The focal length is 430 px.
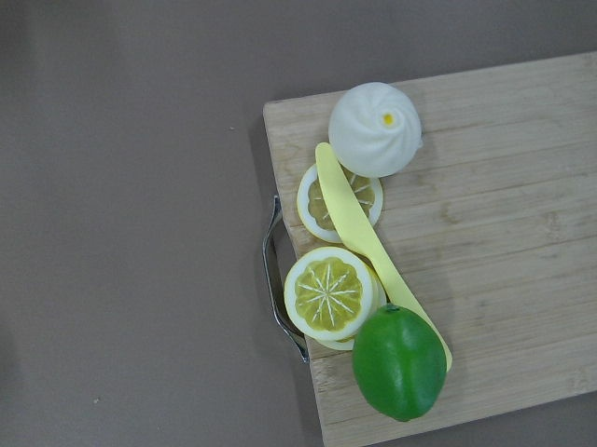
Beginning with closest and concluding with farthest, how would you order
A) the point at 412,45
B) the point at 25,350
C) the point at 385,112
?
the point at 385,112 < the point at 25,350 < the point at 412,45

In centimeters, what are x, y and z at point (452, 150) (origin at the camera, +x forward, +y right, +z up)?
(30.3, 10.7, 5.3)

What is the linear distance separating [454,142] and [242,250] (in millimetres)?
167

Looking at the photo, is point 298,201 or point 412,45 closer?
point 298,201

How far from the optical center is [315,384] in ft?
0.953

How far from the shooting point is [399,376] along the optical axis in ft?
0.803

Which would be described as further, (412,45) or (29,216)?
(412,45)

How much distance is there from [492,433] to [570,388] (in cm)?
6.3

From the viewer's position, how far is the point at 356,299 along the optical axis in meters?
0.277

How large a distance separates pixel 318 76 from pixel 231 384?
22.5 centimetres

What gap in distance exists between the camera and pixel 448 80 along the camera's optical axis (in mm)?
305

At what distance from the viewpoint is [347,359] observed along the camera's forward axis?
0.957 feet

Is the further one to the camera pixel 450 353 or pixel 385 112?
pixel 450 353

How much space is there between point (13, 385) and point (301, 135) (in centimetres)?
25.4

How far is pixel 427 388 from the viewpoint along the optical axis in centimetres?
24.8

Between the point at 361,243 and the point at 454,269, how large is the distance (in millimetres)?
71

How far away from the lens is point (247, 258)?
302 mm

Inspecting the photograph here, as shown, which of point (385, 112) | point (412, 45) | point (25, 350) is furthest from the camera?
point (412, 45)

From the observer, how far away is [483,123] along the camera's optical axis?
0.306m

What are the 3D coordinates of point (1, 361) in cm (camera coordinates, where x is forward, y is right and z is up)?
(28.6, -19.7, -9.0)

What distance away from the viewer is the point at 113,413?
0.290 m

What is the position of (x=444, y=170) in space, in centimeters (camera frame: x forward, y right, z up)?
(30.2, 10.1, 3.8)

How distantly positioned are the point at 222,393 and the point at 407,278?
149 mm
